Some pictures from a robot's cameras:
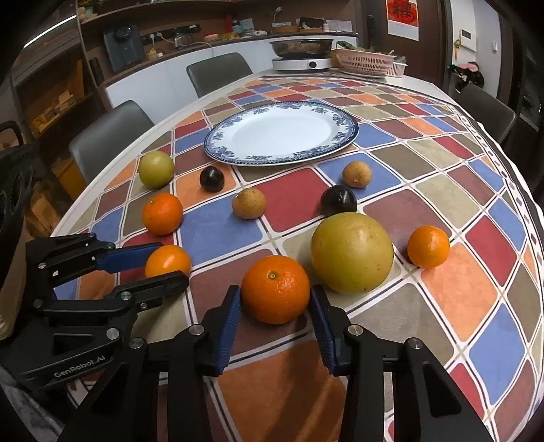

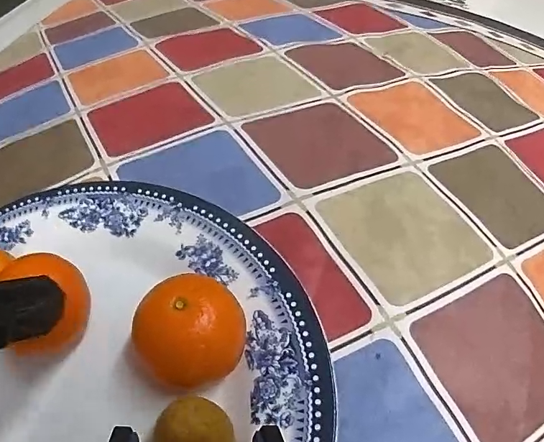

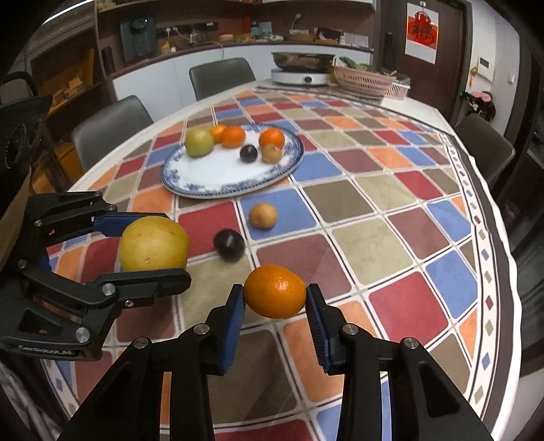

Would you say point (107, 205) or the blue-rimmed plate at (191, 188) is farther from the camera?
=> the blue-rimmed plate at (191, 188)
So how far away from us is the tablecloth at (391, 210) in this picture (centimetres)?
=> around 22.3 cm
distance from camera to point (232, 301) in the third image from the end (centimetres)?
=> around 10.1 cm
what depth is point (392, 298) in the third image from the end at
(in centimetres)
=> around 11.9 cm
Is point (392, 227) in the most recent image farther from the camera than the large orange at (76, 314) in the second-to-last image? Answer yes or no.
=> yes
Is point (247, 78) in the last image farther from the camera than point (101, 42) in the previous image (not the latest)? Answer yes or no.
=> yes
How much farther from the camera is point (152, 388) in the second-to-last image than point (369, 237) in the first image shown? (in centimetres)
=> 4.8 cm
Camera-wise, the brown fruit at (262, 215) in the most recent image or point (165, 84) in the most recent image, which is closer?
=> the brown fruit at (262, 215) in the most recent image
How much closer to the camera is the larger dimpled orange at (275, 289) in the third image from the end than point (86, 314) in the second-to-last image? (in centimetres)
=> 5.4 cm
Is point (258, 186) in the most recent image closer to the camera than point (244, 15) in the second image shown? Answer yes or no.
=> yes
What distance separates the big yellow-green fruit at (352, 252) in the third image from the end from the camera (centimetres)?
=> around 10.0 cm
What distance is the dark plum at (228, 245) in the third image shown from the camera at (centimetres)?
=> around 17.2 cm
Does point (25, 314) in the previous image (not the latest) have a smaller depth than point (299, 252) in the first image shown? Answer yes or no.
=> yes
